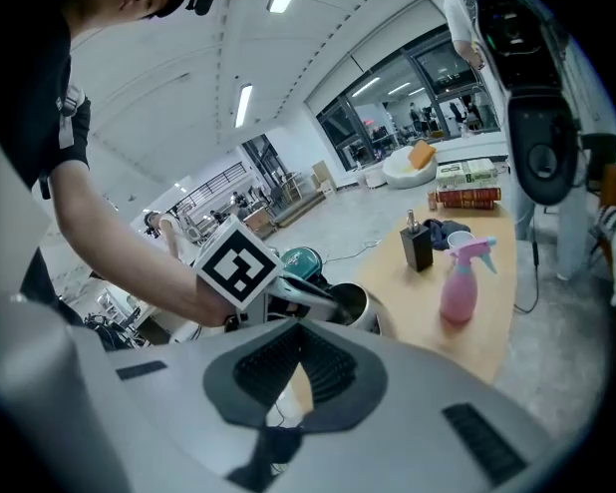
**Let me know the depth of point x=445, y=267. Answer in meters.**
0.353 m

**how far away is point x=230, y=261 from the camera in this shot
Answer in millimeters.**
127 mm

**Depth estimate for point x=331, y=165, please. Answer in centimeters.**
373.2 cm

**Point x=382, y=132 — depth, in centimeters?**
280.7 cm

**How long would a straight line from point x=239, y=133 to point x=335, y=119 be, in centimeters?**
240.5 cm

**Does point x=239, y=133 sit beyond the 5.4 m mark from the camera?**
no

